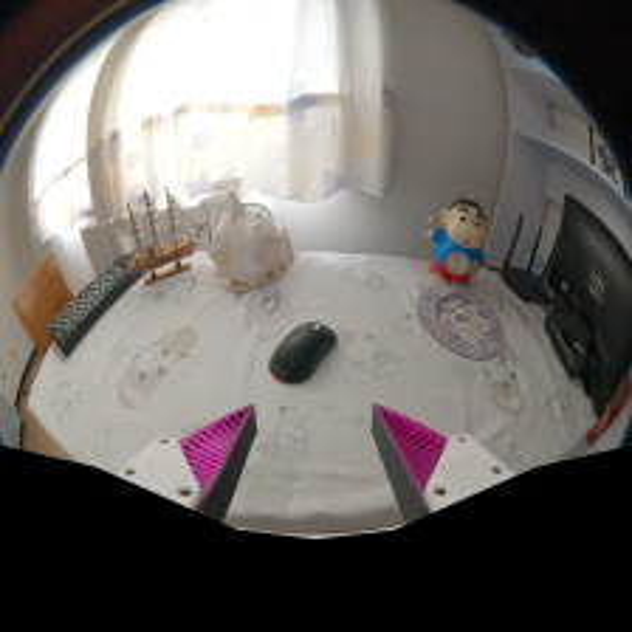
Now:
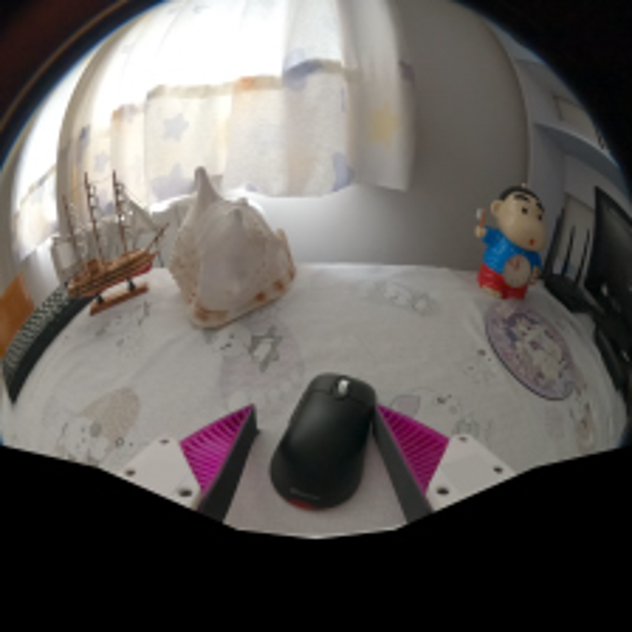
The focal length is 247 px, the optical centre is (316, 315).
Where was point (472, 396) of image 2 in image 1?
[391, 339]
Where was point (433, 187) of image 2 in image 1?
[408, 191]
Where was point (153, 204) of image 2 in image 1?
[186, 201]
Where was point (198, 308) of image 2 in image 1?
[232, 280]
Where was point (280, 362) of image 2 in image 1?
[280, 311]
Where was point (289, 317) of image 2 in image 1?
[287, 287]
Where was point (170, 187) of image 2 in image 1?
[200, 188]
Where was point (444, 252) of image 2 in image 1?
[417, 243]
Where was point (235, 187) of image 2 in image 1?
[252, 190]
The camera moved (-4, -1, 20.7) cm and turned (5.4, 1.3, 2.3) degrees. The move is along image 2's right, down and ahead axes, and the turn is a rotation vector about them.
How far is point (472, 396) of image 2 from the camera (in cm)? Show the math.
Same point in image 1: (391, 339)
Lens distortion: too large to triangulate
Depth ≈ 21.6 cm
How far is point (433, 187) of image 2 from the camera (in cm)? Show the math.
Same point in image 1: (408, 191)
Lens distortion: too large to triangulate
Depth ≈ 55.8 cm
